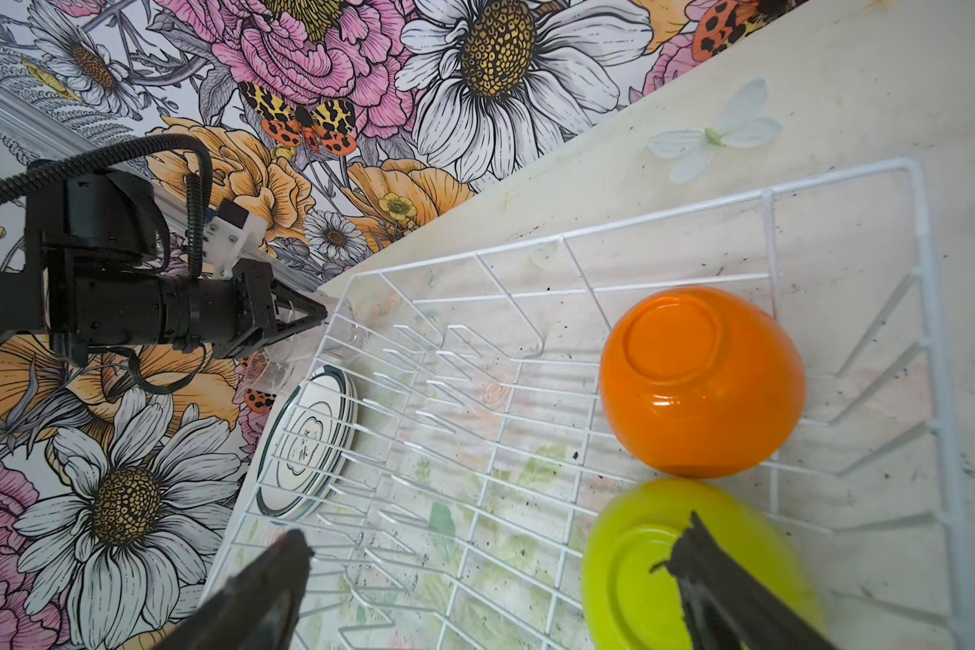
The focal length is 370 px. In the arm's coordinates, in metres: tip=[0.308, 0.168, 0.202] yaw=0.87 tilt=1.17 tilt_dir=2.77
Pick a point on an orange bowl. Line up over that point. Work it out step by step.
Orange bowl: at (701, 367)
Where the gripper would land: (636, 574)
Error right in the image: about 0.052 m
Error up in the image: about 0.086 m
Image right, in the arm's axes = (cos(yaw), sin(yaw)) = (cos(0.87), sin(0.87)) = (0.645, 0.764)
Image up, in the arm's axes = (-sin(yaw), cos(yaw)) = (-0.764, 0.645)
Move = error right * image right + error up * image up = 0.052 * (0.645, 0.764) + 0.086 * (-0.764, 0.645) = (-0.032, 0.095) m
Target = tip + move = (0.308, 0.168) + (-0.032, 0.095) = (0.276, 0.263) m
Distance to move = sqrt((-0.032)^2 + 0.095^2) = 0.100 m
Already lined up (within 0.02 m)? 0.100 >= 0.02, so no
